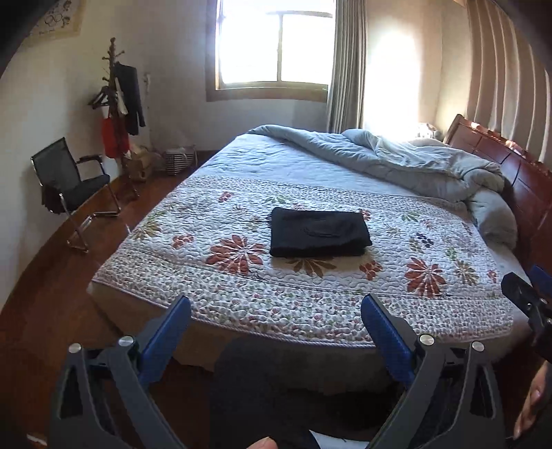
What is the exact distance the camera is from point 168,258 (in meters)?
0.59

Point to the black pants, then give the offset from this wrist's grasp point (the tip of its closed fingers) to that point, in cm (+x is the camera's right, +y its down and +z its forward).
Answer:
[318,236], offset (13.6, -3.2, 52.0)

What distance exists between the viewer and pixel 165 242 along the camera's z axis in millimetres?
642

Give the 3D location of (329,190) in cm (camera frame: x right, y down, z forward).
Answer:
(27.0, -22.1, 101.4)

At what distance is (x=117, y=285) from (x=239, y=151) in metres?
1.20

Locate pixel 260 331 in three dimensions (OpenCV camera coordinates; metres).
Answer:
(-0.034, 0.217, 0.446)

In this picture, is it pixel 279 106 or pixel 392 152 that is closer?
pixel 392 152

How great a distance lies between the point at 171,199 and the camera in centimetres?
87.8

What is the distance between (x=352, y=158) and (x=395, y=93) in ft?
4.57

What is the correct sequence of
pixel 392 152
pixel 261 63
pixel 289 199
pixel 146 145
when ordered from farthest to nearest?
1. pixel 146 145
2. pixel 261 63
3. pixel 392 152
4. pixel 289 199

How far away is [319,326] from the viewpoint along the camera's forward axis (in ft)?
1.49

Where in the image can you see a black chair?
(69, 186)

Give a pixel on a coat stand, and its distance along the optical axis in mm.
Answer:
(117, 114), 1354 mm

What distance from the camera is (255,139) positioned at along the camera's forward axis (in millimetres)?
1612

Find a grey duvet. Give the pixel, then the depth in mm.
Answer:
(396, 162), 1072 mm

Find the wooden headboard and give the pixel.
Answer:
(518, 180)

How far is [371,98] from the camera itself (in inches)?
67.95

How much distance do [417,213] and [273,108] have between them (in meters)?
1.95

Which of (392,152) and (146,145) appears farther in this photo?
(146,145)

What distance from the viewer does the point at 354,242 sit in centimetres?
62.1

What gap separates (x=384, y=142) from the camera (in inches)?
49.51

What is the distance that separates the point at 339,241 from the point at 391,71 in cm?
224.9
